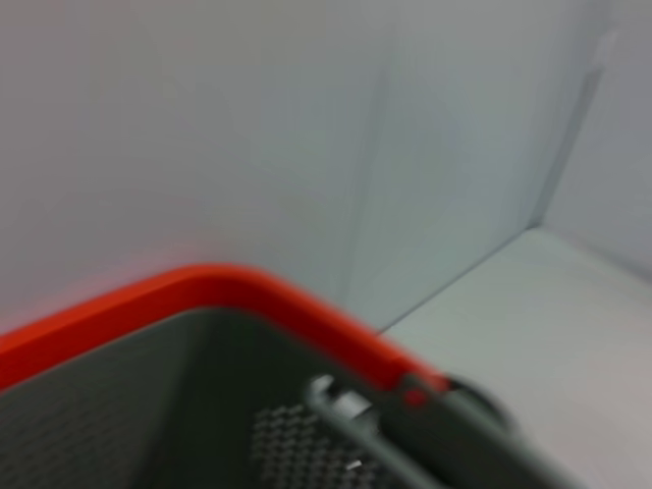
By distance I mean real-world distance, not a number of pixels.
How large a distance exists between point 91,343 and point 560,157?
0.589m

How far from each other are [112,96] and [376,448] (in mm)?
203

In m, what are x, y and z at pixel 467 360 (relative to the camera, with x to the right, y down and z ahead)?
(0.140, 0.106, 0.589)

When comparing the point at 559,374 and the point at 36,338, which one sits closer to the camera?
the point at 36,338

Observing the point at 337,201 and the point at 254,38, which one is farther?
the point at 337,201

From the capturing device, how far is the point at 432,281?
64.9 centimetres

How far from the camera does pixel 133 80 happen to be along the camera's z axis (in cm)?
26.3

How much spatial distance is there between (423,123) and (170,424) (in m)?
0.277

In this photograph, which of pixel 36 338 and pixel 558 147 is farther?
pixel 558 147

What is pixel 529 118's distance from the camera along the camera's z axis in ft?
2.069

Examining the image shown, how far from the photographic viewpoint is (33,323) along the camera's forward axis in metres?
0.284

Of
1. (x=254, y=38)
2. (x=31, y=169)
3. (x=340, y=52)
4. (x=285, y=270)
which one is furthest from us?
(x=285, y=270)

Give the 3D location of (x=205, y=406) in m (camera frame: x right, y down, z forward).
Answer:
(-0.067, 0.094, 0.368)

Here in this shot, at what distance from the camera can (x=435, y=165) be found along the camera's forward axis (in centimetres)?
51.9

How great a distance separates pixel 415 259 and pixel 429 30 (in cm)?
23.4

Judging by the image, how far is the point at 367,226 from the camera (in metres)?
0.480

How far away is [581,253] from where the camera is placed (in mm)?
753

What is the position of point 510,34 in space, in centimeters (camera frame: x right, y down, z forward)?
(15.6, -17.5, 50.9)

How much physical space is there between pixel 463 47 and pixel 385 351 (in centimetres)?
25.8

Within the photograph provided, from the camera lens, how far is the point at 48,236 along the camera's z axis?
0.880 feet

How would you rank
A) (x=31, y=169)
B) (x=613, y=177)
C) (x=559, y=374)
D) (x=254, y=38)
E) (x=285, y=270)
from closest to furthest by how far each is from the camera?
(x=31, y=169) < (x=254, y=38) < (x=285, y=270) < (x=559, y=374) < (x=613, y=177)

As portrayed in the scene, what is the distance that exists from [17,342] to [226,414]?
0.437ft

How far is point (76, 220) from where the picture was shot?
27.5 centimetres
